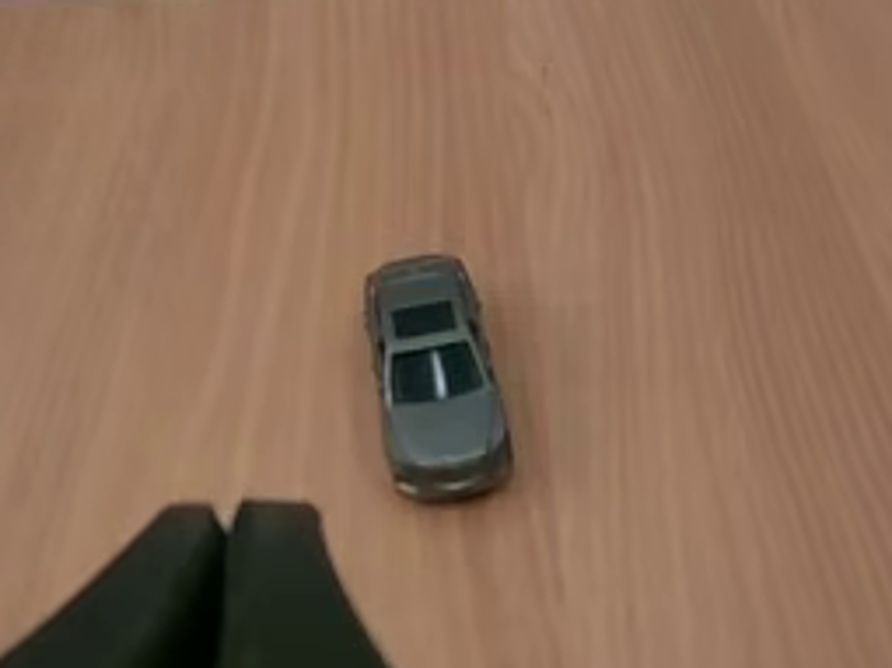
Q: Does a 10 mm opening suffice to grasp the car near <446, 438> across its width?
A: nope
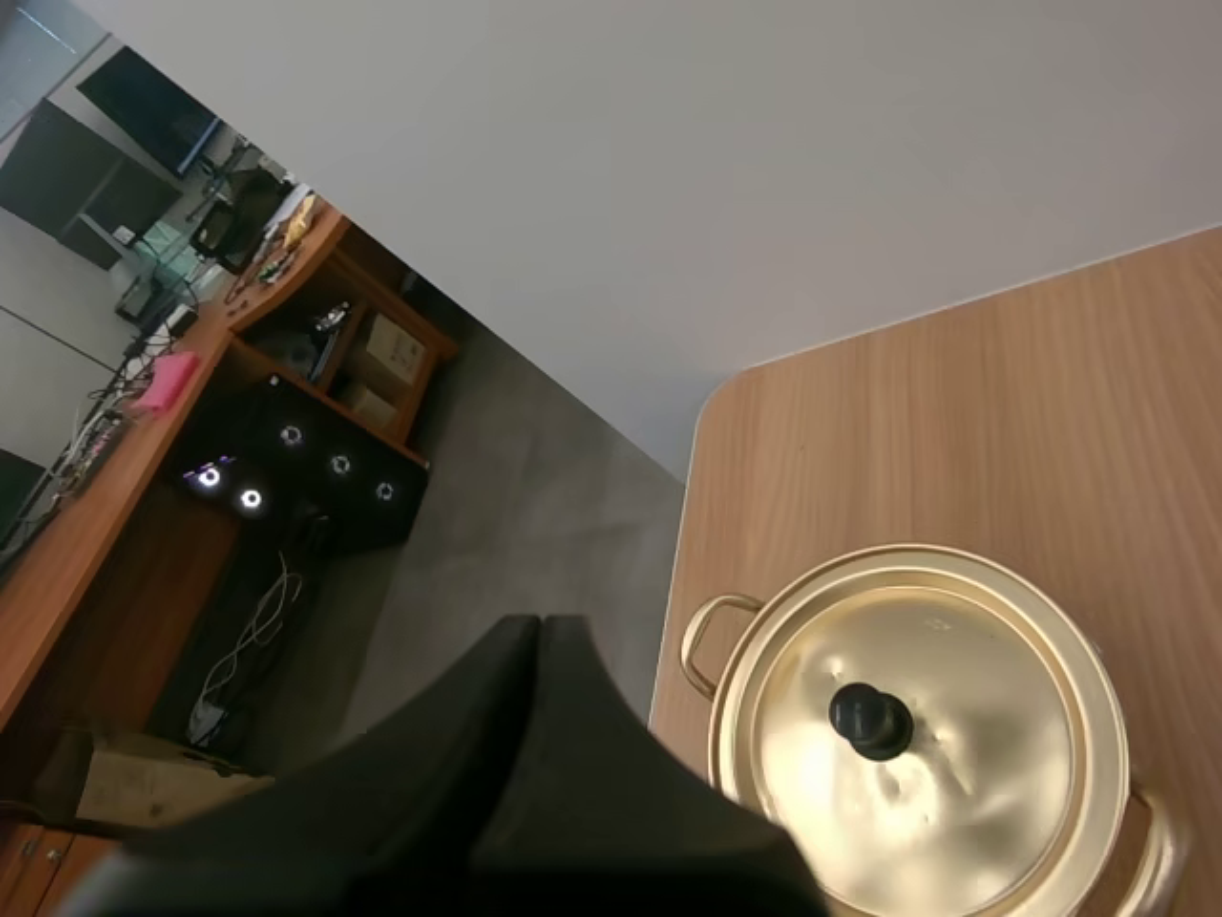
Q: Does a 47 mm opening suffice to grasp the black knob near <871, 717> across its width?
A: yep
